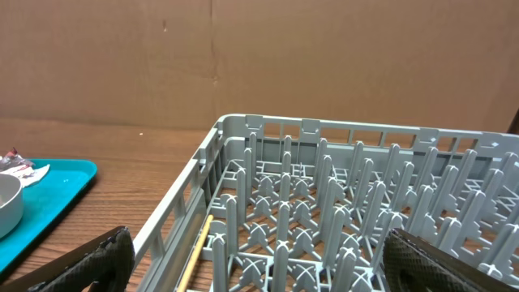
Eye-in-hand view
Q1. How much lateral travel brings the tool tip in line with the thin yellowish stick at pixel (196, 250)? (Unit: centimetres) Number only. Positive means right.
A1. -6.7

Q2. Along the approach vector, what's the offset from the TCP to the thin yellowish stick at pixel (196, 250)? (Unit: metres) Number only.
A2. 0.140

